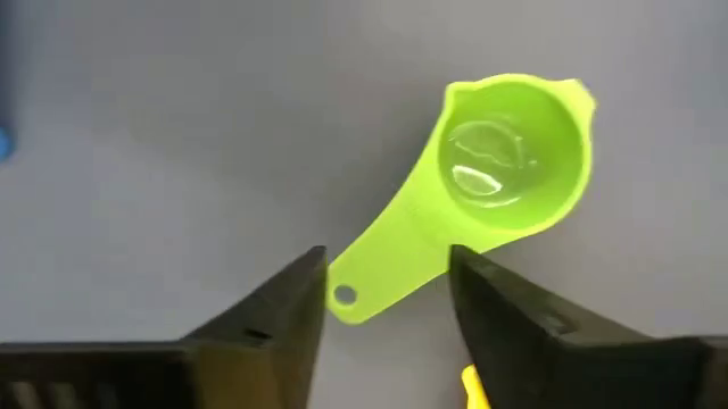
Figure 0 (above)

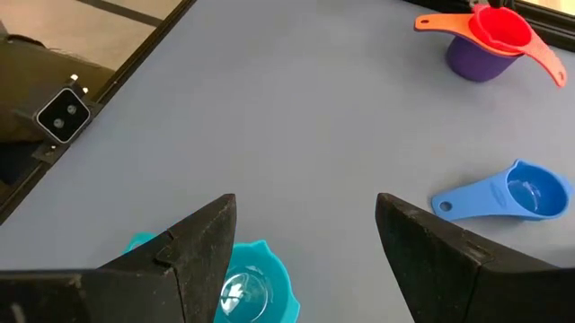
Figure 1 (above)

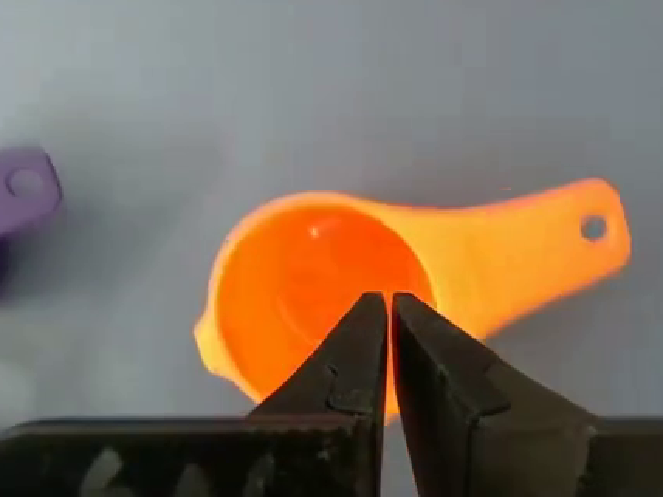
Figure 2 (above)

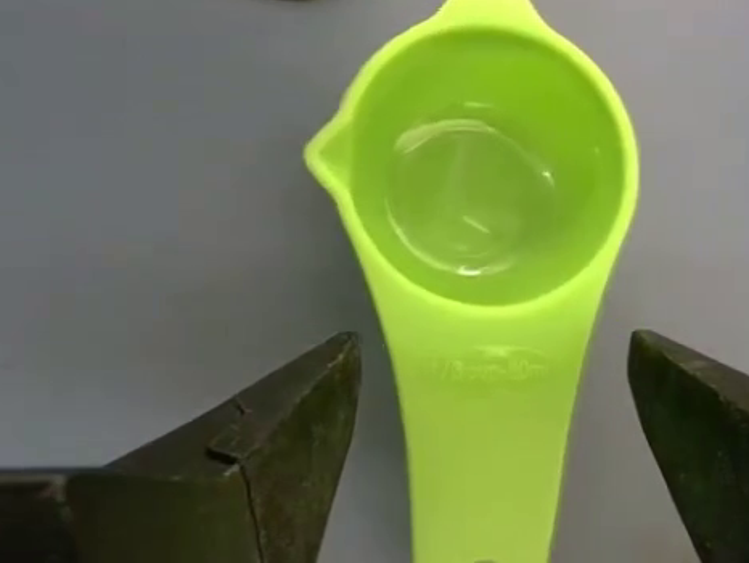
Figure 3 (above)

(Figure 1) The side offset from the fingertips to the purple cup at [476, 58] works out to 24.5 cm to the right.
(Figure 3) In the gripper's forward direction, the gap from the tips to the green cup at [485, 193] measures 3.0 cm.
